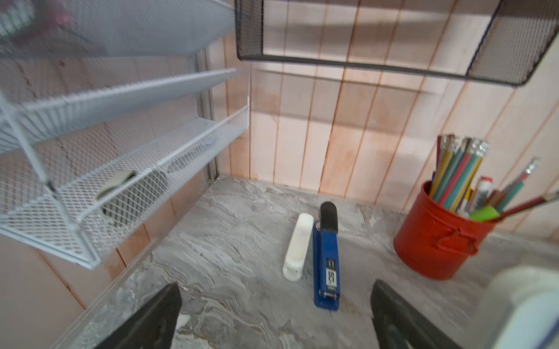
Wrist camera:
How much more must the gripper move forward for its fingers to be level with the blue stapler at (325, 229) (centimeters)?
approx. 16.9 cm
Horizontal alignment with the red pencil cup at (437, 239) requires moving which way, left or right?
right
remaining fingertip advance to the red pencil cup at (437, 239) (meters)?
approx. 0.141 m
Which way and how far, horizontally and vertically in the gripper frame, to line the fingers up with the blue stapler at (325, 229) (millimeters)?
right: 76 mm / down: 110 mm
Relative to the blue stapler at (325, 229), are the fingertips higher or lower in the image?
lower
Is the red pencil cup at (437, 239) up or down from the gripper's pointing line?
down
